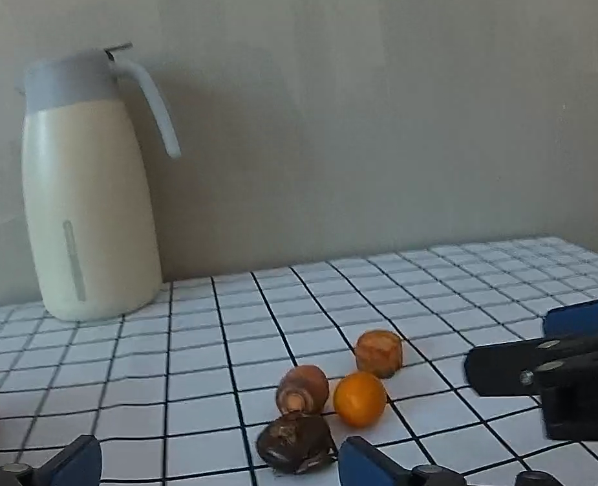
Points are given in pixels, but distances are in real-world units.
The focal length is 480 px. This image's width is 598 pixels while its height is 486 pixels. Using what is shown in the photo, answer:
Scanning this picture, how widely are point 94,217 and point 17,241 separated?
17.1 cm

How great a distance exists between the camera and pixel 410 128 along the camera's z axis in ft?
1.976

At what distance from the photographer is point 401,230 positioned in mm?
626

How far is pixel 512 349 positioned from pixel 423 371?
0.170m

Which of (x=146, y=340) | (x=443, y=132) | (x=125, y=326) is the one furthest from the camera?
(x=443, y=132)

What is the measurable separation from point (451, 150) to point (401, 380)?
0.398 m

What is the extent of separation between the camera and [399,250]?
63.3 cm

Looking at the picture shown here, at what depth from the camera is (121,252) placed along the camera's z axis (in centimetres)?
44.4

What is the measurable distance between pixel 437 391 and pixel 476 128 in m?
0.440

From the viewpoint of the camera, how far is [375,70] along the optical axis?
577 millimetres

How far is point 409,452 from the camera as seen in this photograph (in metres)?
0.241

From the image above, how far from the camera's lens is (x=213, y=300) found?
0.485 metres

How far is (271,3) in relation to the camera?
0.533 m

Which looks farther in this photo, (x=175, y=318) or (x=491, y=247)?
(x=491, y=247)

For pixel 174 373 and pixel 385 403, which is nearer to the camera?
pixel 385 403

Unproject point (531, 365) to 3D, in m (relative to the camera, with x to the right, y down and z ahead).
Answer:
(0.085, 0.040, 0.155)

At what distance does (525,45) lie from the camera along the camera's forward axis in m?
0.618

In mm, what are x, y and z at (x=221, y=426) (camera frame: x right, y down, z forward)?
(-45, 110, 272)

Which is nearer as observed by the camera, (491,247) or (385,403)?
(385,403)

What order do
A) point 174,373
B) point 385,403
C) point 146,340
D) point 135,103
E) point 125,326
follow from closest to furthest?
point 385,403
point 174,373
point 146,340
point 125,326
point 135,103

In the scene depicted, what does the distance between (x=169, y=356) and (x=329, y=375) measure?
0.429 feet

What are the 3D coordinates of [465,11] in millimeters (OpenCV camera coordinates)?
(238, -324, 588)

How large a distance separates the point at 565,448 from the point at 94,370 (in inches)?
13.32
